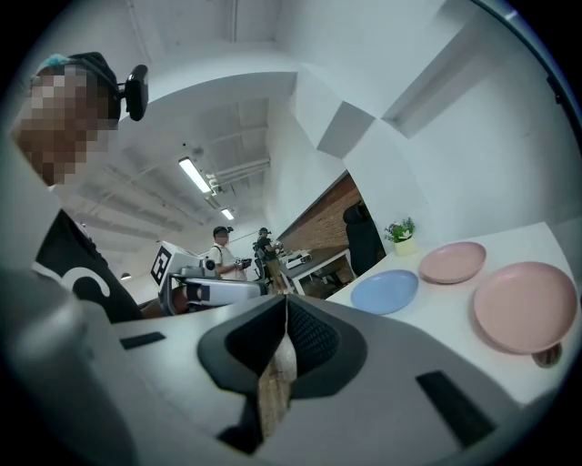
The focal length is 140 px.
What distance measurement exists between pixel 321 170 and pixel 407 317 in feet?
4.43

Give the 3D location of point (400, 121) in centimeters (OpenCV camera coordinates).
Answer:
(64.7, -63.3, 55.6)

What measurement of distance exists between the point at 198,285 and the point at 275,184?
2.96 meters

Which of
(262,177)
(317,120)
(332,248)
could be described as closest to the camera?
(317,120)

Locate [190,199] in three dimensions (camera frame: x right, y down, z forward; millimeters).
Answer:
(-2864, -841, 3415)

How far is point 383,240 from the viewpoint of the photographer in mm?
870

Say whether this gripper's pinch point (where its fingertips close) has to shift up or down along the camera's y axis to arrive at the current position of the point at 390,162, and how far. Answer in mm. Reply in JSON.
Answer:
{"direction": "up", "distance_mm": 412}

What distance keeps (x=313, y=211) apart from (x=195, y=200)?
137.82 inches

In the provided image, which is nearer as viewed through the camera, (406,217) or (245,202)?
(406,217)

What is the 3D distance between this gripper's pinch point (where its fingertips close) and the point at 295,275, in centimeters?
140.5

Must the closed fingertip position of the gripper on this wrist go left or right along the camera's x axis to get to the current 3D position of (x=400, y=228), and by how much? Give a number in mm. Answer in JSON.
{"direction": "right", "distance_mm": 583}

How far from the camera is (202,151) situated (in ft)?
6.58

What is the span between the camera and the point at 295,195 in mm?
2193

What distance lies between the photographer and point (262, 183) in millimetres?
4018

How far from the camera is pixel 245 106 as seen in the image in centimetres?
154.7

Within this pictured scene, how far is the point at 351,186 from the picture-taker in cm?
121.3

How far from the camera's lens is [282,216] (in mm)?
3417

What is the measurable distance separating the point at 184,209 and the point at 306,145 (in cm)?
408.0

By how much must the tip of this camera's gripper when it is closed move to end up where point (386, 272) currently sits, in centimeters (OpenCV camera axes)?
(41.7, 13.2, 39.6)

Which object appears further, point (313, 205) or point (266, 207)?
point (266, 207)

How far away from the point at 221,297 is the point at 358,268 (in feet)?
4.28

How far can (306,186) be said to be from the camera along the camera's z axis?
173.5 centimetres

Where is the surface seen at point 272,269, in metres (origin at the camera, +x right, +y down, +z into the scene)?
(-0.410, 0.925, 3.044)

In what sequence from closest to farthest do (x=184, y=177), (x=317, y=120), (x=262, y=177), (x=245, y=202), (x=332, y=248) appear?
(x=317, y=120), (x=332, y=248), (x=184, y=177), (x=262, y=177), (x=245, y=202)

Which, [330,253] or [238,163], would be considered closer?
[330,253]

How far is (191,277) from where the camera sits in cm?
16.3

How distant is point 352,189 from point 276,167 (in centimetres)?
170.0
